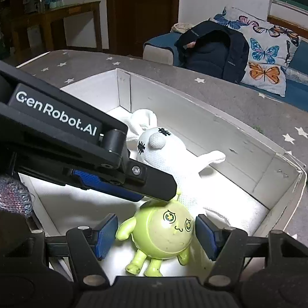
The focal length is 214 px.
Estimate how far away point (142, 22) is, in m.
1.985
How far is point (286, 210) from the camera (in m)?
0.138
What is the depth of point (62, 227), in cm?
19.4
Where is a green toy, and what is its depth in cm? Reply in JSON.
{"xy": [162, 233], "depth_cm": 12.7}
